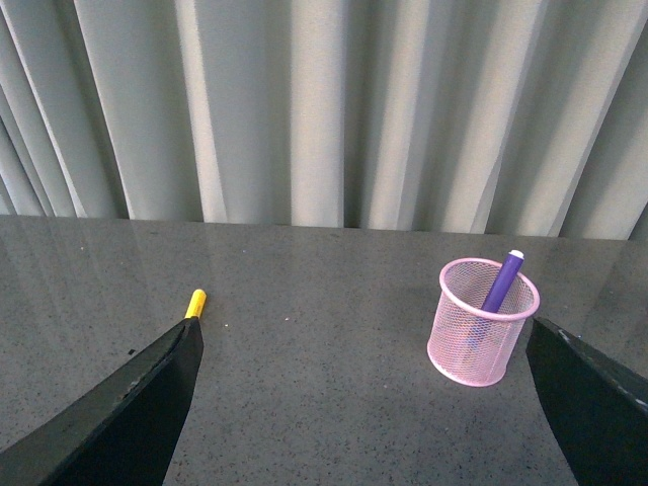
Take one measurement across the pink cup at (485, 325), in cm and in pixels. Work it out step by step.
True size ≈ 7.6 cm
Edges: (439, 302), (516, 341)
Size in pixels = √((516 - 439)² + (341 - 302)²) = 86 px
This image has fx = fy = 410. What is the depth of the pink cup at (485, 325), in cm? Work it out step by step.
Distance = focal length × true size / size in pixels = 410 × 7.6 / 86 = 36.2 cm
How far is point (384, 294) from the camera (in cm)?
51.9
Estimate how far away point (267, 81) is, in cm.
57.3
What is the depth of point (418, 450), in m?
0.336
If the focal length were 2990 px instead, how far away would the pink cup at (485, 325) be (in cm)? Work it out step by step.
Distance = focal length × true size / size in pixels = 2990 × 7.6 / 86 = 264.2 cm
